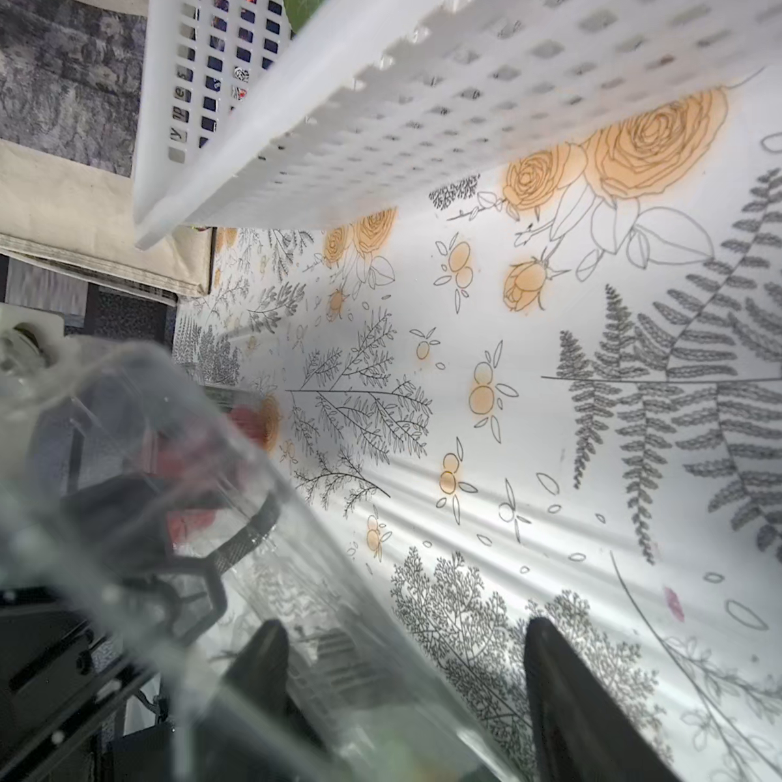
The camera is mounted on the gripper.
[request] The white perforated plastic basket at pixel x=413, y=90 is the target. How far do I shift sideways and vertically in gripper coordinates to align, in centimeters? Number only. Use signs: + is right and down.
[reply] (0.2, -10.2)
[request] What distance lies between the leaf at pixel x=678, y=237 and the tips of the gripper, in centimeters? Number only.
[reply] 12.6
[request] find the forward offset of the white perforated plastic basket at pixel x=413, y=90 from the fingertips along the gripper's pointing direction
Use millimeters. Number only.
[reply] 64
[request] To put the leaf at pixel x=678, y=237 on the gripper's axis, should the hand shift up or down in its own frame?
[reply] up
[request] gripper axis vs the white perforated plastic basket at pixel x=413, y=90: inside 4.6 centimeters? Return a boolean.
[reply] false
